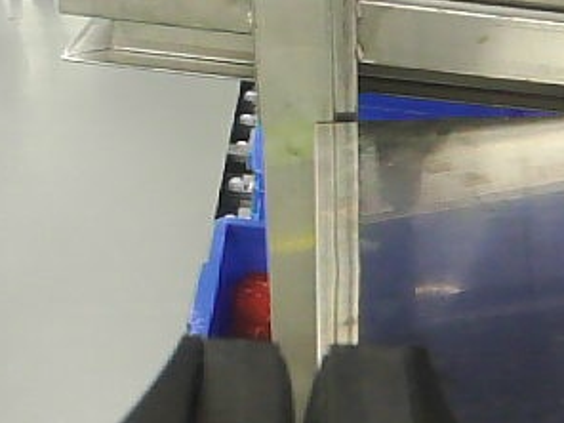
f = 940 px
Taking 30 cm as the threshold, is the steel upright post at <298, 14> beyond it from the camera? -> Yes.
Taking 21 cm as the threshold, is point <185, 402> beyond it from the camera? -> No.
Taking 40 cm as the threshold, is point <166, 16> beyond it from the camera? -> Yes.
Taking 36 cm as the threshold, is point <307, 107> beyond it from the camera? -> Yes.
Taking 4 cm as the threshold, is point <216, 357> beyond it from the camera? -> Yes.
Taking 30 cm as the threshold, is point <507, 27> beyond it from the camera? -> Yes.
